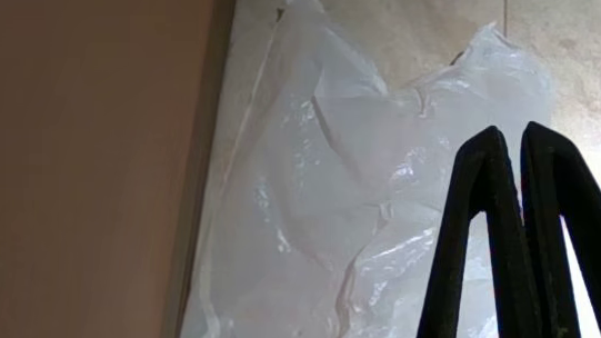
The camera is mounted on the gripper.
### Is distance camera to the new bag at x=329, y=250 smaller than 92 cm?
yes

### What distance separates the spot at x=46, y=152 from the camera, in cm?
38.6 cm

### Tell me how far into the scene the spot at x=576, y=75 sits, measured from the camera. I need it in cm.
76.4 cm

### Not the pixel distance, the real one: how far is the new bag at x=329, y=250 from the spot at x=291, y=133, in cm?
9.6 cm

